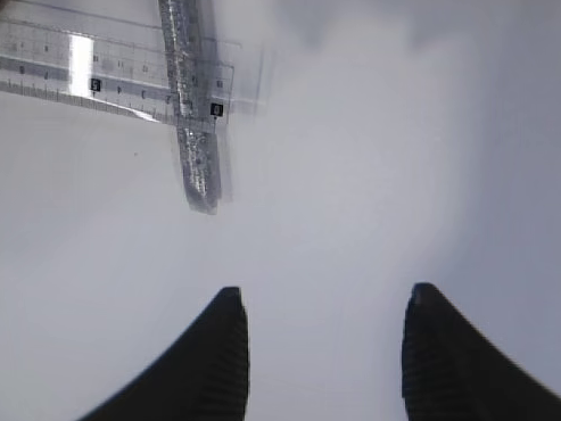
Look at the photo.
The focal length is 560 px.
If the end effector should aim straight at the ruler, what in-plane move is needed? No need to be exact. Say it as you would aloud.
Left eleven centimetres, up three centimetres
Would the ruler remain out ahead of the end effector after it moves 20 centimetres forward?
No
